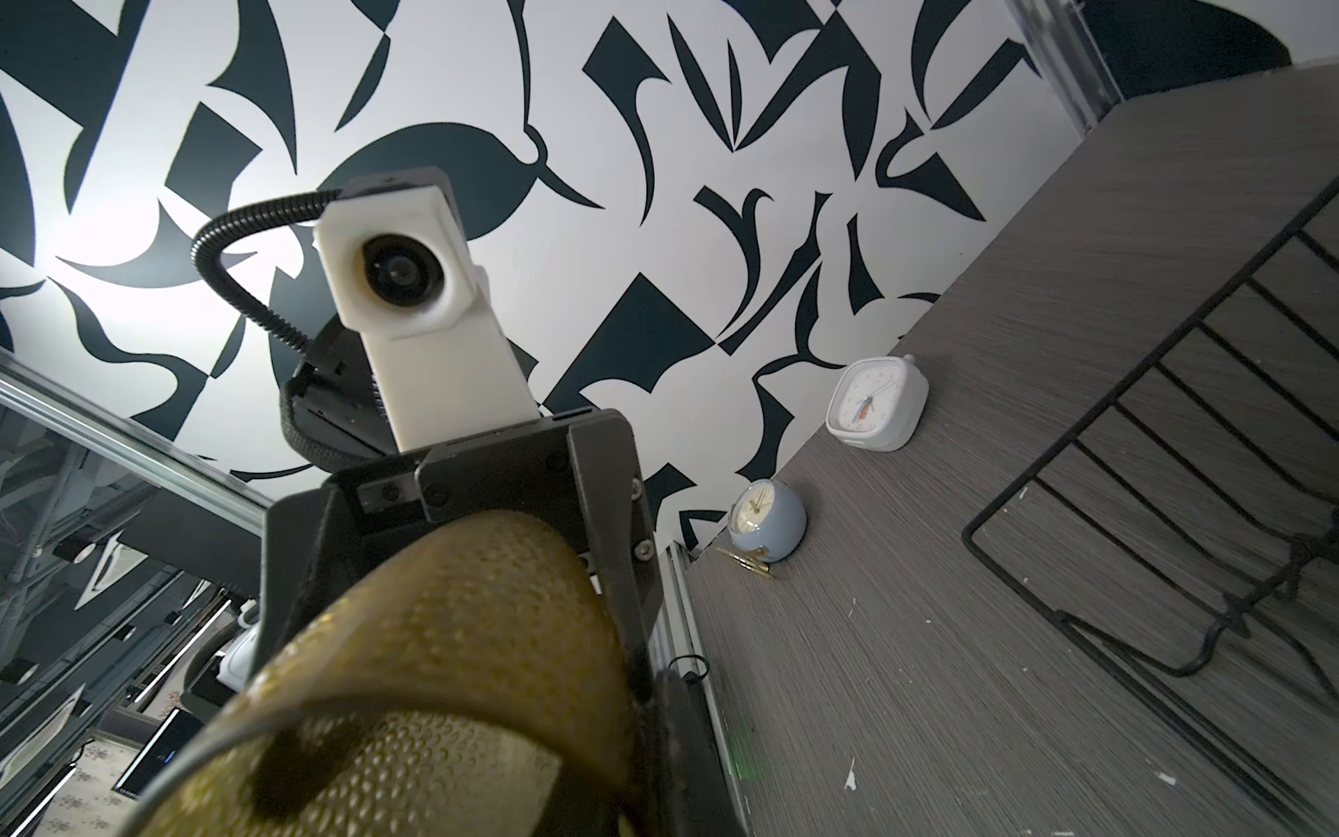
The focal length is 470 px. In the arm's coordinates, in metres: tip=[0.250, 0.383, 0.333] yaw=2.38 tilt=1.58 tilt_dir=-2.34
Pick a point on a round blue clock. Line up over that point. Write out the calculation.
Round blue clock: at (768, 522)
Where the gripper would land: (633, 690)
Offset right in the image ≈ -0.077 m, after correcting for the viewing angle (in raw pixels, the point is right of the landing spot)
Offset up in the image ≈ 0.352 m
Image right, in the arm's axes = (cos(yaw), sin(yaw)) = (cos(2.38), sin(2.38)) = (-0.724, 0.690)
Image up, in the arm's axes = (-sin(yaw), cos(yaw)) = (-0.690, -0.724)
Move = offset right × image right + offset up × image up = -0.077 × (-0.724, 0.690) + 0.352 × (-0.690, -0.724) = (-0.187, -0.308) m
New position = tip + move = (0.250, 0.383) + (-0.187, -0.308) = (0.063, 0.075) m
Length of the move = √((-0.187)² + (-0.308)²) = 0.360 m
Already lined up (within 0.02 m)? 0.360 ≥ 0.02, so no
